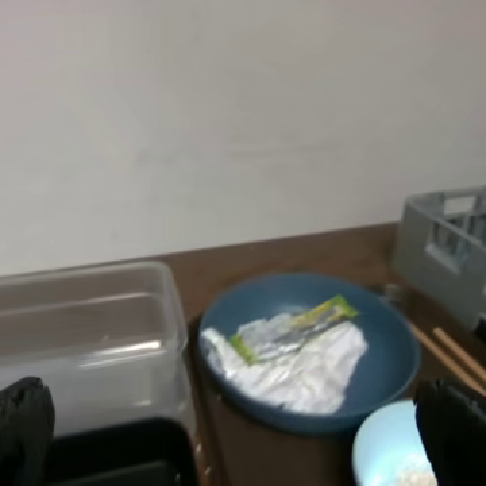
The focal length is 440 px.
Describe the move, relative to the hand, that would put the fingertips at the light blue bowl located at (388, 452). 12.0 cm to the right; 21.9 cm down; 15.9 cm forward
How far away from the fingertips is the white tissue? About 31.4 cm
